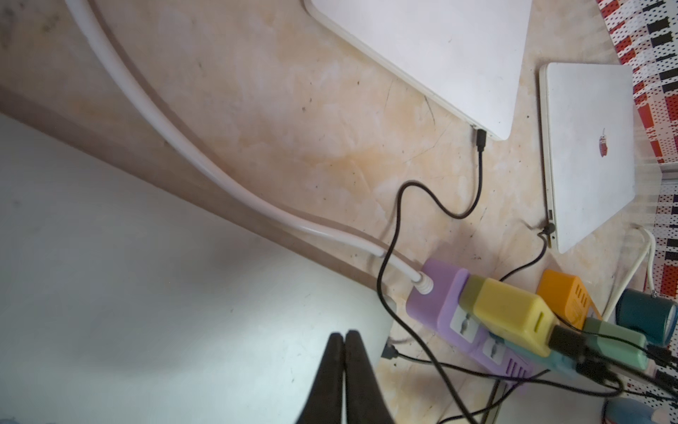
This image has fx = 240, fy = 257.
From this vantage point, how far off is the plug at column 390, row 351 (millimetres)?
172 millimetres.
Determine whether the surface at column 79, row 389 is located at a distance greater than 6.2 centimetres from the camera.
Yes.
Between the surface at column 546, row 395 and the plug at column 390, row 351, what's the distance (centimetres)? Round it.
27 centimetres.
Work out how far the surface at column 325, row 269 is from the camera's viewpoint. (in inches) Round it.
6 inches.
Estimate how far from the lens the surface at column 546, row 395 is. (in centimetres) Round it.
29 centimetres.
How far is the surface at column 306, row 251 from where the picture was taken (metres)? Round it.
0.15 metres.
